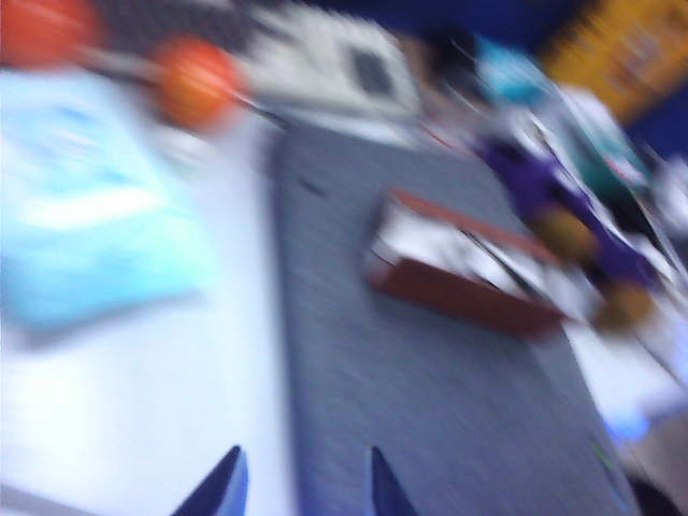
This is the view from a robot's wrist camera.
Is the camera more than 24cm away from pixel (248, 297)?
Yes.

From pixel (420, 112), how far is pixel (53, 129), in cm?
Around 41.4cm.

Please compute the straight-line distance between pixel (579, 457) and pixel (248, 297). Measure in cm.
Around 28.2cm.

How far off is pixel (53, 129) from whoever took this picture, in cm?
Around 33.5cm.

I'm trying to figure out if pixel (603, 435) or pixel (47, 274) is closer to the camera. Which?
Pixel (47, 274).

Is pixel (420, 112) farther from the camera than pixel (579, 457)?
Yes.

